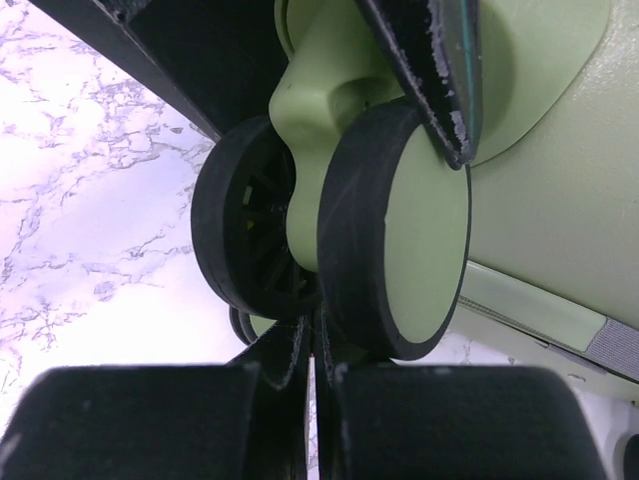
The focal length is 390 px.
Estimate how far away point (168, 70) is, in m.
0.084
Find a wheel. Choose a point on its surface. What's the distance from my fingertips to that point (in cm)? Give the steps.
Where the fingertips would meet: at (312, 295), depth ≈ 14.9 cm
Wheel: at (245, 184), depth ≈ 8.4 cm
Ahead = object depth - fingertip depth = 8.4 - 14.9 = -6.5 cm
Right of the fingertips ≈ -1.4 cm
Down from the fingertips ≈ -3.3 cm
Total distance = √(ahead² + right² + down²) = √((-6.5)² + (-1.4)² + (-3.3)²) = 7.4 cm
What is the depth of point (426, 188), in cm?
7.3
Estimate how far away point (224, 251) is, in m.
0.083
